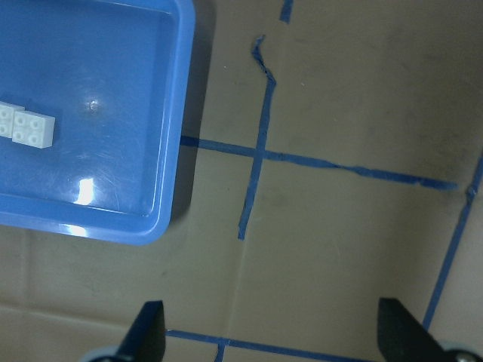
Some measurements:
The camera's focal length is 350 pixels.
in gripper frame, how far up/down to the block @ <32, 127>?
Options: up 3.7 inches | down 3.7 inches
up 3.7 inches

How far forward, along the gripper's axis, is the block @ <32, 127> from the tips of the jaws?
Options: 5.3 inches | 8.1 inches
8.1 inches

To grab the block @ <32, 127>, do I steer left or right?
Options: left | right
left

